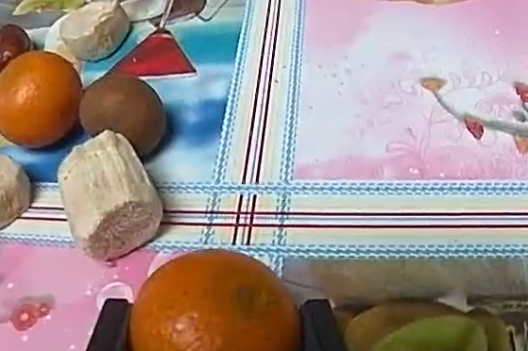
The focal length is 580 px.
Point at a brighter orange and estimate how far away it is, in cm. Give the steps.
Location: (216, 330)
Opposite edges: (128, 335), (300, 335)
Span in the image = 300 - 128 = 172 px
Physical span ≈ 3.3 cm
Depth = focal length * physical span / span in the image = 580 * 3.3 / 172 = 11.1 cm
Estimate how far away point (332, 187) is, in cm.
15.7
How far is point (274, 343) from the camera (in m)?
0.105
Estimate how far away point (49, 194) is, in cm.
17.4
